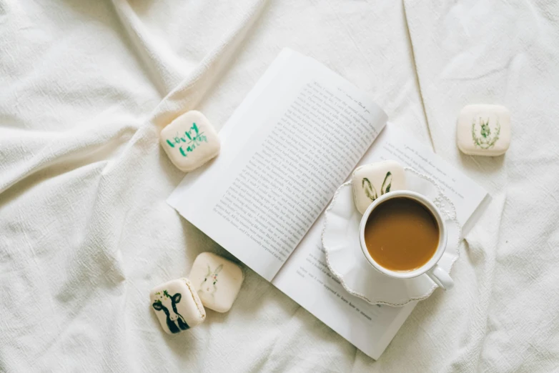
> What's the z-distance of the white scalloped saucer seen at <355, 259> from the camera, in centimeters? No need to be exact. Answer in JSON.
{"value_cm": 75}
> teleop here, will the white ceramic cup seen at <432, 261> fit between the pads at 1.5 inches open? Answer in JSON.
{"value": false}
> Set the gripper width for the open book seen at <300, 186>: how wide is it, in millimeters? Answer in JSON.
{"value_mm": 267}
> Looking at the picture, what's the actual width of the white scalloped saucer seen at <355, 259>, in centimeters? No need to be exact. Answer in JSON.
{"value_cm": 14}
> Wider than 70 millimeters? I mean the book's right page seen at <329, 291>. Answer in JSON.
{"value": true}
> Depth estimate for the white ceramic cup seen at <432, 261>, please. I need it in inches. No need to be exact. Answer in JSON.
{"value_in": 28}
